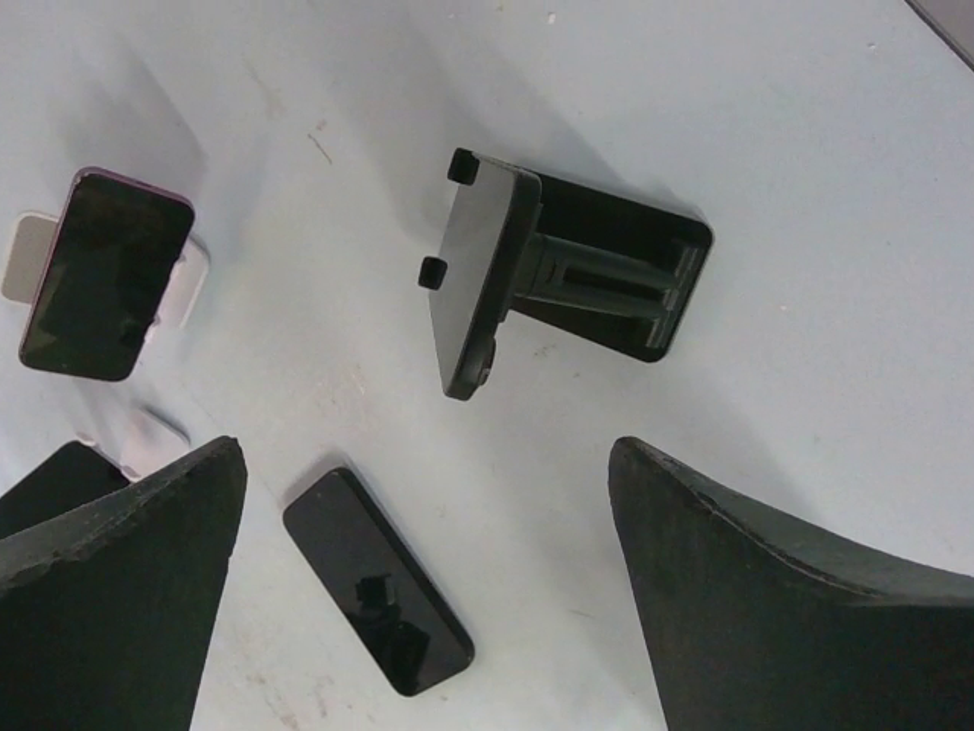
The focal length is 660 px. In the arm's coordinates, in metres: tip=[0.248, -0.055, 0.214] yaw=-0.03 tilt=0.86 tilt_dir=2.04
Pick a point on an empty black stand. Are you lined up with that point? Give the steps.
Empty black stand: pixel (553, 274)
Where the gripper would land if lowered vertically: (626, 346)
Offset right in the image ~ -0.013 m
Offset up in the image ~ 0.036 m
Image right, in the arm's axes = (cos(yaw), sin(yaw)) = (cos(-0.03), sin(-0.03)) = (1.000, -0.030)
Image up, in the arm's axes = (-sin(yaw), cos(yaw)) = (0.030, 1.000)
Move = offset right * image right + offset up * image up = -0.013 * (1.000, -0.030) + 0.036 * (0.030, 1.000) = (-0.012, 0.036) m
New position = tip + move = (0.248, -0.055) + (-0.012, 0.036) = (0.236, -0.019) m
Distance to move = sqrt((-0.012)**2 + 0.036**2) = 0.038 m
Lined up (within 0.02 m)? 0.038 >= 0.02, so no
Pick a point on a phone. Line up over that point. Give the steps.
Phone: pixel (107, 271)
Where the gripper would land if lowered vertically: (626, 346)
Offset right in the image ~ -0.302 m
Offset up in the image ~ 0.038 m
Image right, in the arm's axes = (cos(yaw), sin(yaw)) = (cos(-0.03), sin(-0.03)) = (1.000, -0.030)
Image up, in the arm's axes = (-sin(yaw), cos(yaw)) = (0.030, 1.000)
Move = offset right * image right + offset up * image up = -0.302 * (1.000, -0.030) + 0.038 * (0.030, 1.000) = (-0.301, 0.047) m
New position = tip + move = (0.248, -0.055) + (-0.301, 0.047) = (-0.053, -0.008) m
Distance to move = sqrt((-0.301)**2 + 0.047**2) = 0.305 m
Already lined up (within 0.02 m)? 0.305 >= 0.02, so no
